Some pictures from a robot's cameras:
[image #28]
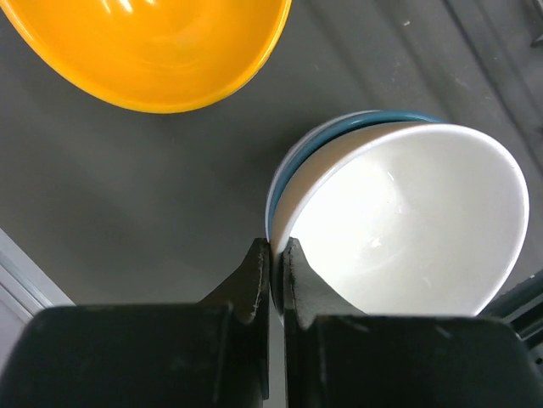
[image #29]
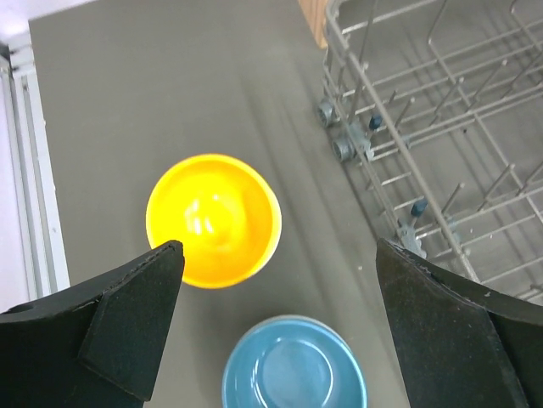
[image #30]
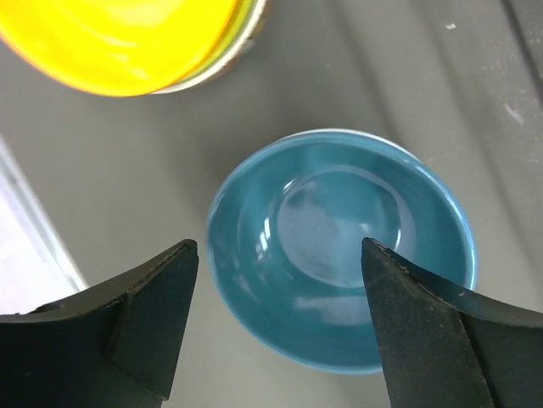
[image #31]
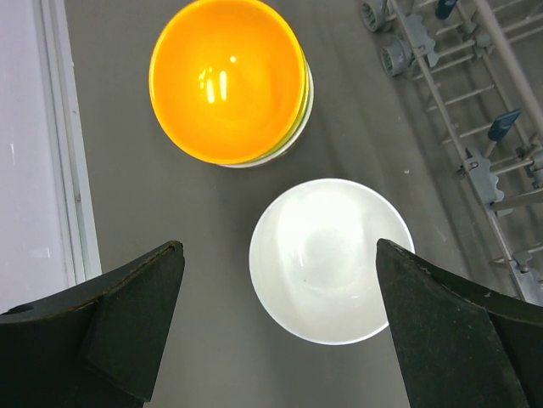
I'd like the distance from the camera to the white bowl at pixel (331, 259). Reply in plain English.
In this image, the depth of the white bowl at pixel (331, 259) is roughly 29.5 cm.
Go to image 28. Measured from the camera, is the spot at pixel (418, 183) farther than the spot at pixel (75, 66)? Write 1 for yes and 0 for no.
1
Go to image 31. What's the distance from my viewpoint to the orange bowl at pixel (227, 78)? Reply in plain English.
The camera sees the orange bowl at pixel (227, 78) at a depth of 25.2 cm.
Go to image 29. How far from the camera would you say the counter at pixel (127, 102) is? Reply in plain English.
The counter at pixel (127, 102) is at a depth of 42.8 cm.
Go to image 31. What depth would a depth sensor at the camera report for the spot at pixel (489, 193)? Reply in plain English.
The depth of the spot at pixel (489, 193) is 20.6 cm.
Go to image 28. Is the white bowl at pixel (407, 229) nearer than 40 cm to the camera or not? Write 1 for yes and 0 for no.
1
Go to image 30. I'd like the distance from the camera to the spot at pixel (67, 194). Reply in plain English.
From where the picture was taken, the spot at pixel (67, 194) is about 25.7 cm away.
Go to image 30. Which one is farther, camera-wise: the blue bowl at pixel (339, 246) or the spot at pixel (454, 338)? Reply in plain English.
Measured from the camera, the farther of the blue bowl at pixel (339, 246) and the spot at pixel (454, 338) is the blue bowl at pixel (339, 246).
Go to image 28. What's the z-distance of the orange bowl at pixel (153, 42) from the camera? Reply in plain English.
The orange bowl at pixel (153, 42) sits 15.5 cm from the camera.
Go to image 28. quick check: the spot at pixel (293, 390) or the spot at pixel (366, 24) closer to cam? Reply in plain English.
The nearer to the camera, of the spot at pixel (293, 390) and the spot at pixel (366, 24), is the spot at pixel (293, 390).
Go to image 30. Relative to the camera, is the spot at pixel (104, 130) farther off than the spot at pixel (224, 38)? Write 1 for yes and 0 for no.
1
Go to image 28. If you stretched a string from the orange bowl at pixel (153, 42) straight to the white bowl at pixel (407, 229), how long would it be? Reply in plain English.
In the real scene, the orange bowl at pixel (153, 42) and the white bowl at pixel (407, 229) are separated by 16.0 cm, point to point.
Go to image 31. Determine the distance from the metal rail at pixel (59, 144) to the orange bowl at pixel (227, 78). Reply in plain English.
The distance of the metal rail at pixel (59, 144) from the orange bowl at pixel (227, 78) is about 26.8 cm.
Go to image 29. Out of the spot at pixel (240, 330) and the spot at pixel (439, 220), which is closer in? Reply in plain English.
Comparing how far the spot at pixel (240, 330) and the spot at pixel (439, 220) are from the camera, the nearer is the spot at pixel (439, 220).
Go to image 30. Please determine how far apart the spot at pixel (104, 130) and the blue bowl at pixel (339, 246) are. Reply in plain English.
Going straight from the spot at pixel (104, 130) to the blue bowl at pixel (339, 246) covers 18.4 cm.
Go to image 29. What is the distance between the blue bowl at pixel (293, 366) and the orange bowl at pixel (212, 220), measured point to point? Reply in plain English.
The actual distance between the blue bowl at pixel (293, 366) and the orange bowl at pixel (212, 220) is close to 15.2 cm.
